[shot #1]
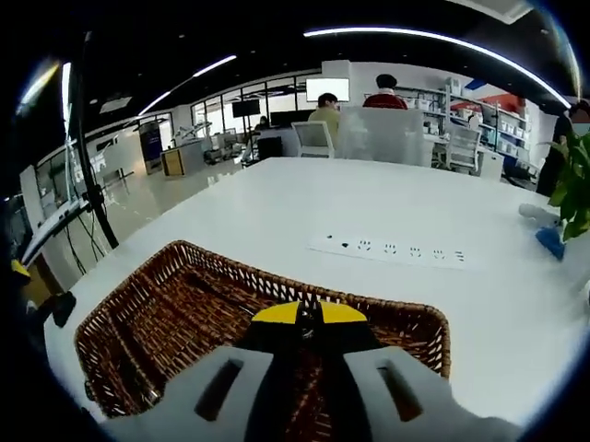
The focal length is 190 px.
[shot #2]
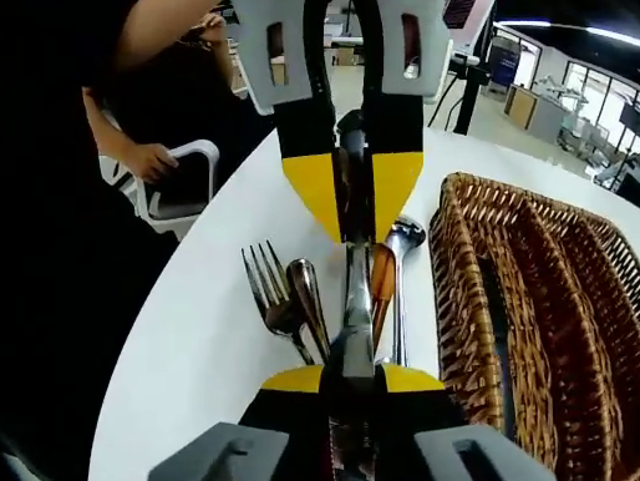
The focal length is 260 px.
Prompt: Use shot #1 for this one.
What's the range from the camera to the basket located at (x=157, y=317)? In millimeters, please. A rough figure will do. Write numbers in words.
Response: One hundred seventy millimetres.

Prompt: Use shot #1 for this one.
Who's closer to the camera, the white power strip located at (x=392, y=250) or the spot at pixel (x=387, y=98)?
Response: The white power strip located at (x=392, y=250).

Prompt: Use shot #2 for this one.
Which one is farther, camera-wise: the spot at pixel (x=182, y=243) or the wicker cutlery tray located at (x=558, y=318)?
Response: The spot at pixel (x=182, y=243).

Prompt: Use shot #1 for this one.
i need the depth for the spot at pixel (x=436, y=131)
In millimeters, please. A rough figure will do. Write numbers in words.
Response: Three thousand forty-two millimetres.

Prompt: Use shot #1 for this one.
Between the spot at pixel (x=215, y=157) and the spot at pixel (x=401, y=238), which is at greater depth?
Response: The spot at pixel (x=215, y=157).

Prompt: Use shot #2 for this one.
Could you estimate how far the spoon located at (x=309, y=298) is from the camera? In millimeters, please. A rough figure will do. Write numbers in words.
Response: One hundred sixty-five millimetres.

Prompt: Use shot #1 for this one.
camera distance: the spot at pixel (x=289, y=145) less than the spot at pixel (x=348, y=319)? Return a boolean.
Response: False

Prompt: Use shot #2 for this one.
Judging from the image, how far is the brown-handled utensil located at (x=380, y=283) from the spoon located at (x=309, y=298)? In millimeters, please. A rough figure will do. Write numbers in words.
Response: Forty-eight millimetres.

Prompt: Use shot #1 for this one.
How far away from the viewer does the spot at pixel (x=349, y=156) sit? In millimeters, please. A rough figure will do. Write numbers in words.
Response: Nine hundred twenty-two millimetres.

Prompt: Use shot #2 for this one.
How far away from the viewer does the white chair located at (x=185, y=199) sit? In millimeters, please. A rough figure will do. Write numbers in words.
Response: Six hundred seventy-two millimetres.

